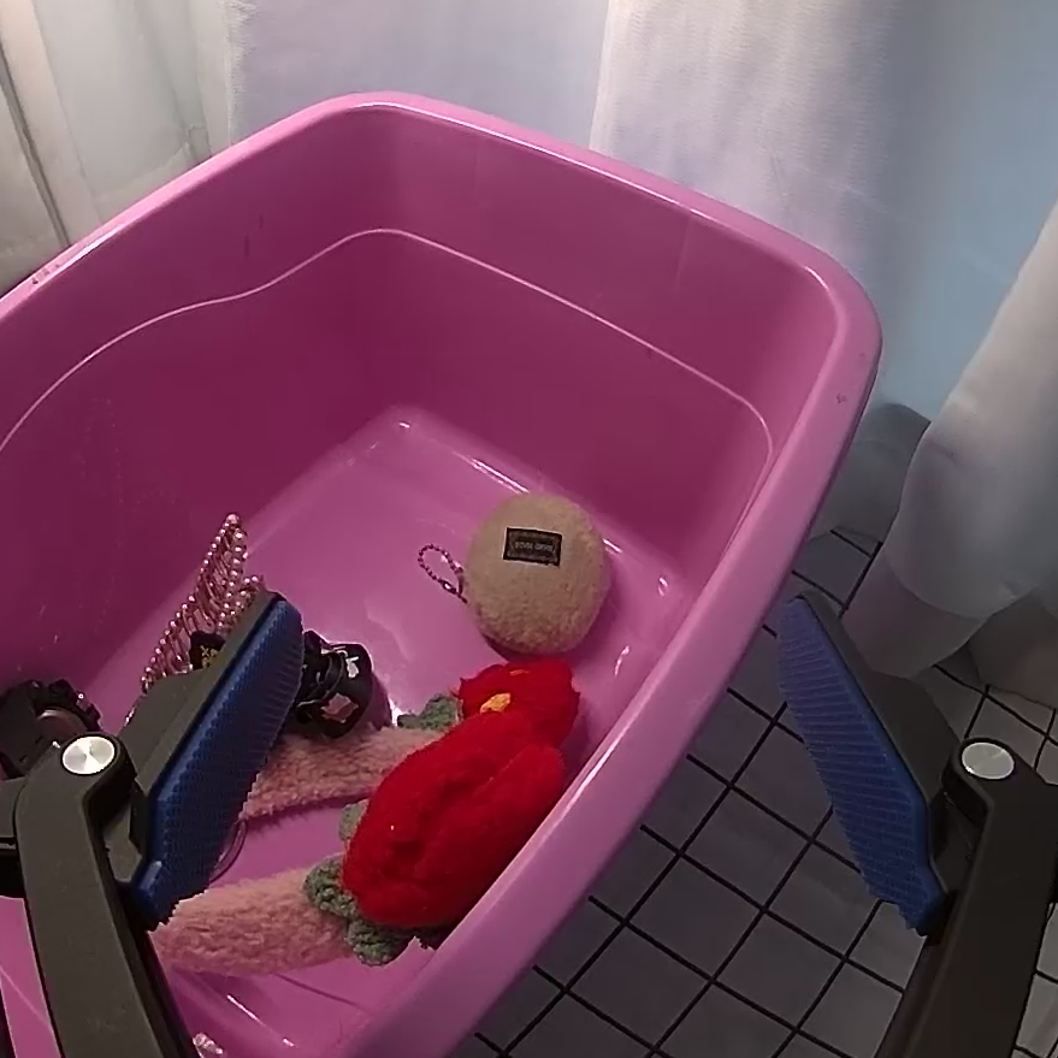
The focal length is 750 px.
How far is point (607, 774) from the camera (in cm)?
13.0
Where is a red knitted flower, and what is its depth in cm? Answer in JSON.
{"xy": [466, 795], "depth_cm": 13.9}
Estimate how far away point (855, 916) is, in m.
0.256
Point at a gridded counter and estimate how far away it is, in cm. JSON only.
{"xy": [719, 909], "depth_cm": 26.2}
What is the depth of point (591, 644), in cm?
34.2
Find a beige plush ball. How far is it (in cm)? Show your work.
Pixel: (538, 572)
Endpoints: (464, 575), (610, 575)
Size in pixels = 610 − 464 = 146 px
Actual size ≈ 6.8 cm
Depth = focal length × actual size / size in pixels = 750 × 6.8 / 146 = 34.9 cm
